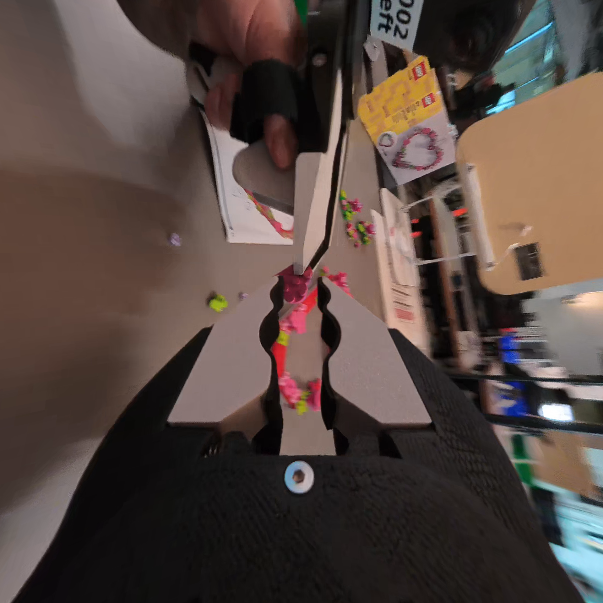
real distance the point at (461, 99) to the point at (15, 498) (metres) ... 5.479
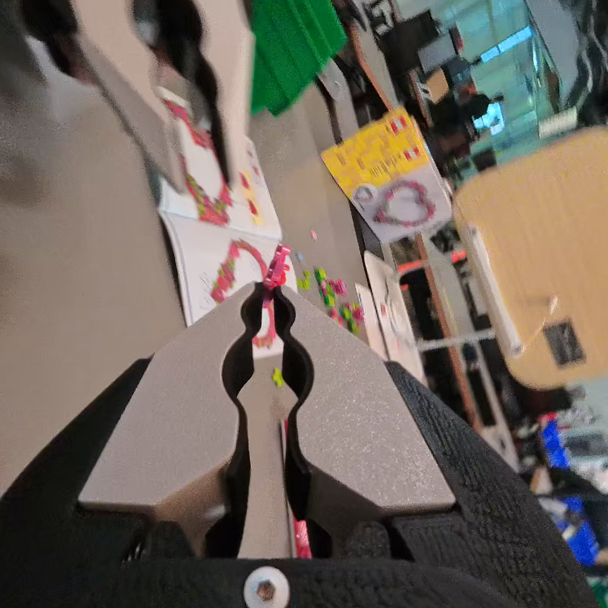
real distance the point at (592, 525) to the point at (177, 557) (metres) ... 3.536
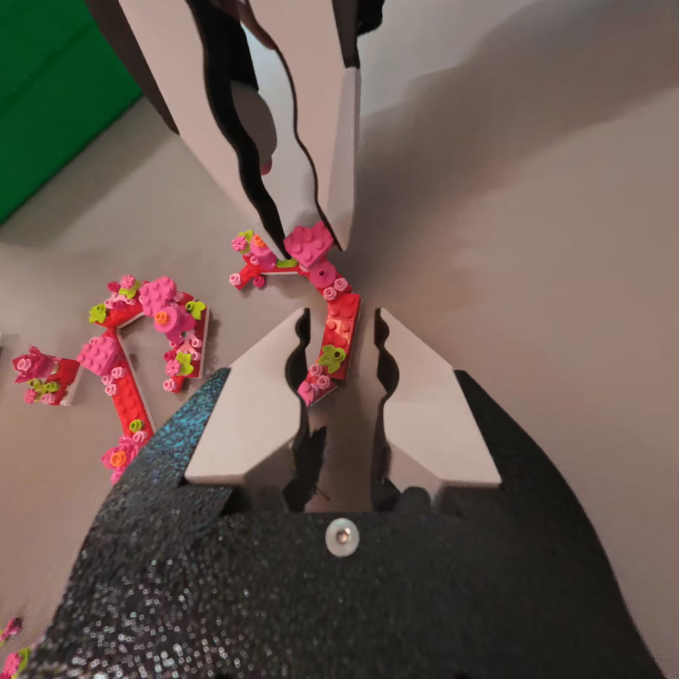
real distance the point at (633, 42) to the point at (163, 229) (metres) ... 0.322
